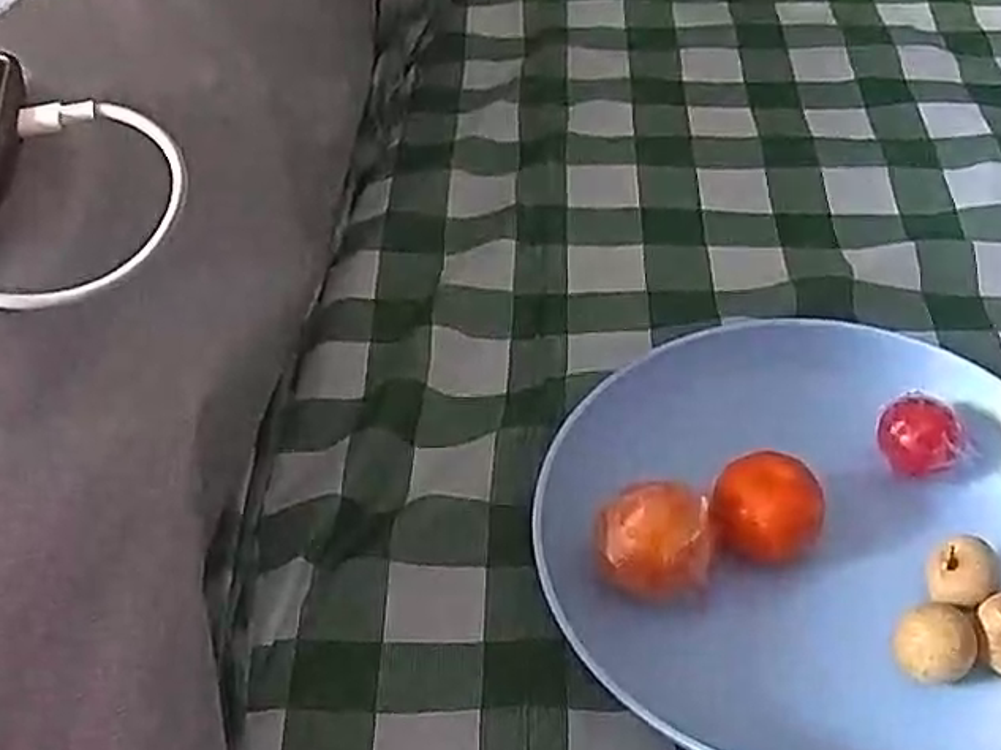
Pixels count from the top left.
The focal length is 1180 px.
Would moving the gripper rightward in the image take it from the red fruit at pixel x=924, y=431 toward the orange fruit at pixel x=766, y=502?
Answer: No
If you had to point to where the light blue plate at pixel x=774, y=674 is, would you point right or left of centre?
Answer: Right
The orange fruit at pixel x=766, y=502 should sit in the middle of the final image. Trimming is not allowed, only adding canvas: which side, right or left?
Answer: Right
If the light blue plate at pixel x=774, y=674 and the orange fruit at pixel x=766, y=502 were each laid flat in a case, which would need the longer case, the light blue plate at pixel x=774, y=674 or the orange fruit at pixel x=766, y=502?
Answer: The light blue plate
